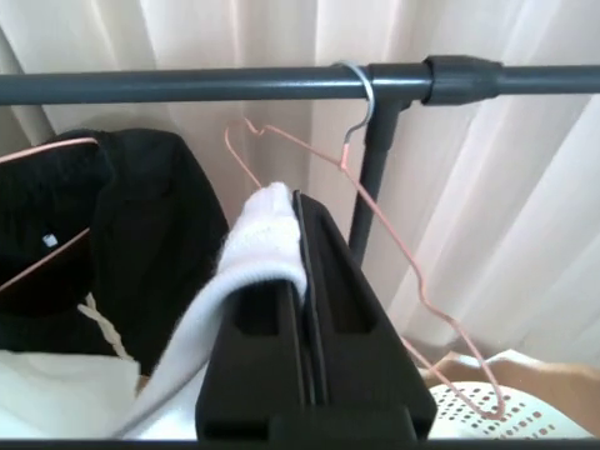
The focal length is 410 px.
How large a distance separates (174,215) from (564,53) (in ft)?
1.852

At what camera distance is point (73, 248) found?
464mm

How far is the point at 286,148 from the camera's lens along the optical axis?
658 mm

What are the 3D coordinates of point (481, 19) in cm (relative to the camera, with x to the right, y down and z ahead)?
(22.6, -25.8, 52.8)

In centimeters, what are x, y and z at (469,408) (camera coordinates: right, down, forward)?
(44.0, 48.0, 110.4)

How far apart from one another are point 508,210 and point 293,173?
417mm

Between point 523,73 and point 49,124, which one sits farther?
point 49,124

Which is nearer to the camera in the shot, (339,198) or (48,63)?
(48,63)

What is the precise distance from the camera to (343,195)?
74.4 centimetres

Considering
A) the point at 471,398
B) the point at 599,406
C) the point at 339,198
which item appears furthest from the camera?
the point at 599,406

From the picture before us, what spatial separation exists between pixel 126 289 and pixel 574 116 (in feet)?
2.285

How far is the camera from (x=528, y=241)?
87.4cm

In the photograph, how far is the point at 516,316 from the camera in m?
1.125

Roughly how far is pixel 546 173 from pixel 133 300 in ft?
2.303

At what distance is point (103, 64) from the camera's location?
1.755 ft

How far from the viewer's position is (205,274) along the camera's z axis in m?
0.628

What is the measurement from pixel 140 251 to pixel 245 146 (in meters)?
0.244

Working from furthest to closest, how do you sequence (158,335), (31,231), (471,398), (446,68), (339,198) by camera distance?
(471,398)
(339,198)
(158,335)
(31,231)
(446,68)

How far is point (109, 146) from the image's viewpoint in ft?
1.458

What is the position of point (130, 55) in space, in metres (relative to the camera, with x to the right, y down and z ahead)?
(-0.230, -0.231, 0.527)

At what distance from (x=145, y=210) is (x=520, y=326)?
108.0cm

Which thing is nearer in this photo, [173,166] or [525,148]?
[173,166]

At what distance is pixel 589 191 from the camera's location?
76.6 cm
